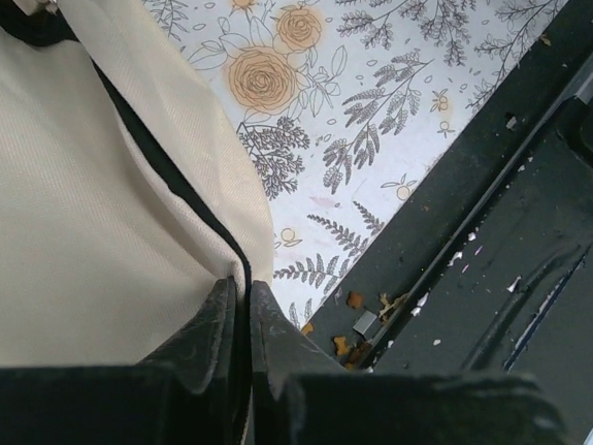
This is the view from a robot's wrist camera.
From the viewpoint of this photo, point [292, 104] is 10 in away.
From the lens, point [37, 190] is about 7 in away.
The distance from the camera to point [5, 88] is 7 in.
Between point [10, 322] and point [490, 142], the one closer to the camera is point [10, 322].
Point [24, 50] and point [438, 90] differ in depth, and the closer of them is point [24, 50].
